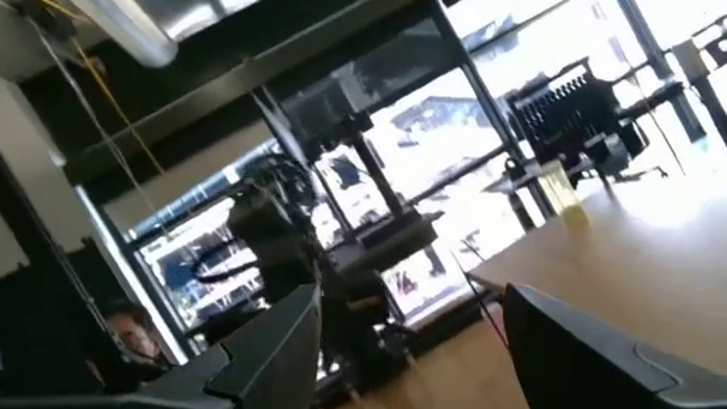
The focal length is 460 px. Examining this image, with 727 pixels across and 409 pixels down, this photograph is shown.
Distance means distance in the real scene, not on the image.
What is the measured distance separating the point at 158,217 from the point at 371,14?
7.083 ft

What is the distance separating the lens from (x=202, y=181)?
335.4cm

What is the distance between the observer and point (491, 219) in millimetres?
3760

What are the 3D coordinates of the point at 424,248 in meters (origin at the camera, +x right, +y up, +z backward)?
(0.158, -0.116, -1.179)

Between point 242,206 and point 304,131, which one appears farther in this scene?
point 304,131

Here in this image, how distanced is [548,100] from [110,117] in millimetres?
2853

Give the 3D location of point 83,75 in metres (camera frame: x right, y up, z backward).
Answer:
(-1.917, 0.882, -3.221)

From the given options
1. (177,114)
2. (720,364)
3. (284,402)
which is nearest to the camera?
(284,402)

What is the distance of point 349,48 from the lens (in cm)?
354.6

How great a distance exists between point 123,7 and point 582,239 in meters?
2.658

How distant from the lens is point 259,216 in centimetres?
48.4

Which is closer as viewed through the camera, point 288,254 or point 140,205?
point 288,254

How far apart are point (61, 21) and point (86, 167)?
3.014ft

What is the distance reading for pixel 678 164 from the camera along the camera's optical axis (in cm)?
342.0

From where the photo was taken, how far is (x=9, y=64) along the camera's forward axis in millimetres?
3058

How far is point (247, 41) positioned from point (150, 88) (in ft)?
2.478

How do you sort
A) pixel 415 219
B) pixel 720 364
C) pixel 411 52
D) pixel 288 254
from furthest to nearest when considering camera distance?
1. pixel 411 52
2. pixel 415 219
3. pixel 288 254
4. pixel 720 364

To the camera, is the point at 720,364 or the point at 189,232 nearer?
the point at 720,364

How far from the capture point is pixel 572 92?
8.065 feet

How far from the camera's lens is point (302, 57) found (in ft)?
11.210

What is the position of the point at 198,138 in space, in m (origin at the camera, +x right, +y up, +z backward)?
(-1.187, 0.469, -3.355)

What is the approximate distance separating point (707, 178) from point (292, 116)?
3.294 meters

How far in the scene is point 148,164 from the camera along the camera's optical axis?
3.303 metres
